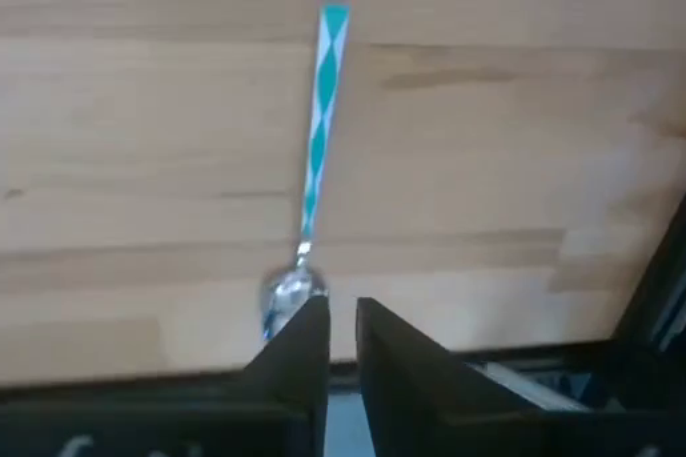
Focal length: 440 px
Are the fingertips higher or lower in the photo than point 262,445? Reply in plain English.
In the photo, the fingertips appear higher than point 262,445.
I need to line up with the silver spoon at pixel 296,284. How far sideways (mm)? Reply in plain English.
The off-center distance of the silver spoon at pixel 296,284 from the gripper centerline is 16 mm to the left.
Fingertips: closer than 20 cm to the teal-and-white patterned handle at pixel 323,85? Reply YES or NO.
YES
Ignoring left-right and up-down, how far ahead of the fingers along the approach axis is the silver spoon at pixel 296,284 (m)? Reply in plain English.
The along-axis distance from the fingertips to the silver spoon at pixel 296,284 works out to 0.122 m.
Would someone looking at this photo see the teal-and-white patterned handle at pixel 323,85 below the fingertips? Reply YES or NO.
NO.
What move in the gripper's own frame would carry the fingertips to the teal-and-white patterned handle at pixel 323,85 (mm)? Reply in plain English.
The fingertips will meet the teal-and-white patterned handle at pixel 323,85 after a gripper-frame move of 3 mm to the left, 52 mm up and 106 mm forward.
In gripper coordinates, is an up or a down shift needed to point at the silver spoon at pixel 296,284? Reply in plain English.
To aim directly at the silver spoon at pixel 296,284, the end effector must shift, in its own frame, down.
